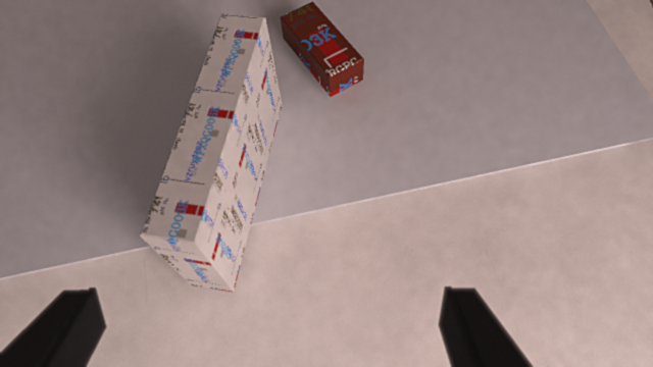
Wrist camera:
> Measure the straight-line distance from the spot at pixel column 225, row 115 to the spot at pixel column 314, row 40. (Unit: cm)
about 13cm
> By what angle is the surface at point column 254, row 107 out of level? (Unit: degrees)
about 90°
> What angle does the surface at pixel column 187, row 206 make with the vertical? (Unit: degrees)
about 90°
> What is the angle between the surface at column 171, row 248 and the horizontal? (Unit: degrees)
about 90°
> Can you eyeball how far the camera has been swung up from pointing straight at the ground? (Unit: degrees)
about 27°
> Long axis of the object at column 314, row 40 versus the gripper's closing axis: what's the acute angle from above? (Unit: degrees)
about 58°
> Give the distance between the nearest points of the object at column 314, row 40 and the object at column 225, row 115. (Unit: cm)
about 3cm
